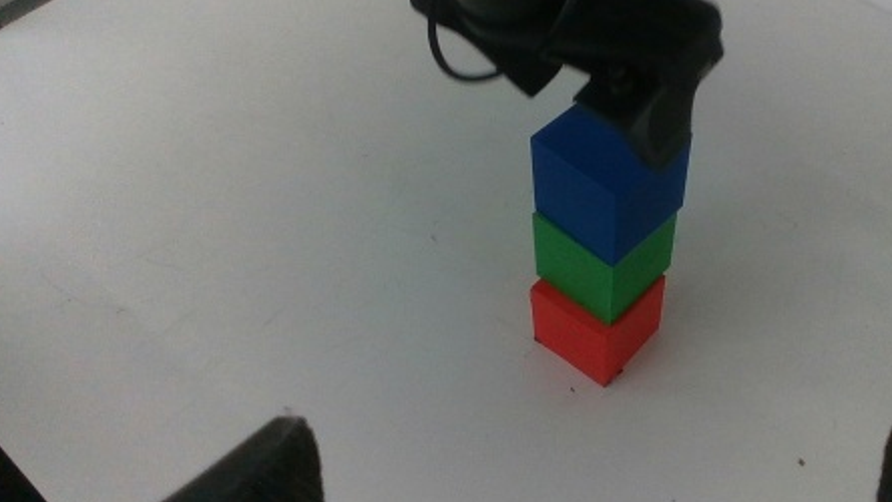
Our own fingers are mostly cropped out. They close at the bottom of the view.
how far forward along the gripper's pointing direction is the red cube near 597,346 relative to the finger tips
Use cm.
About 30.7 cm.

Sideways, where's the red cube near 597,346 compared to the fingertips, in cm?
Right by 1.8 cm.

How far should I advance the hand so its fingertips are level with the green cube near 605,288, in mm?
About 283 mm.

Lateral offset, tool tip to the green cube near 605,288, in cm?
Right by 1.9 cm.

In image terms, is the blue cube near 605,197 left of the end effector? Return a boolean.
False

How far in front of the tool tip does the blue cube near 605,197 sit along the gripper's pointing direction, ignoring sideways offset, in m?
About 0.251 m.

